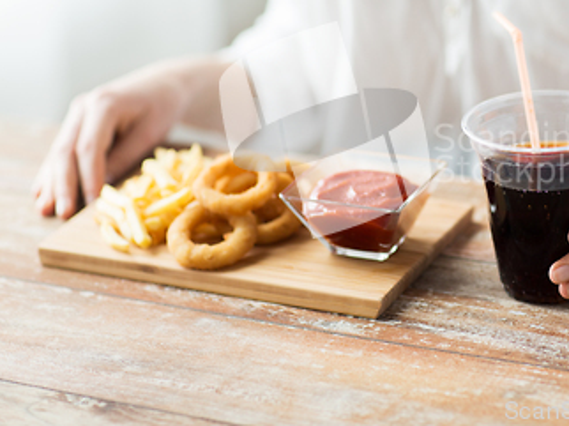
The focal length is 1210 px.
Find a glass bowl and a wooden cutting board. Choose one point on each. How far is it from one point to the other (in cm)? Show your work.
Glass bowl: at (357, 216), depth ≈ 72.3 cm
Wooden cutting board: at (276, 266), depth ≈ 74.9 cm
Offset in the image plane ≈ 6.1 cm
Depth offset = 74.9 - 72.3 = 2.6 cm
Straight-line distance = √(offset in the image plane² + depth offset²) = √(6.1² + 2.6²) = 6.6 cm
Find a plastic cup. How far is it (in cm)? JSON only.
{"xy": [541, 179], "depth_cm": 67.6}
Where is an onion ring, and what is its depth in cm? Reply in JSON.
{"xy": [209, 251], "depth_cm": 73.8}
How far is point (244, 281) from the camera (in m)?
0.731
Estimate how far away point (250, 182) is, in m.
0.793
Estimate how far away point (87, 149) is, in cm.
87.9
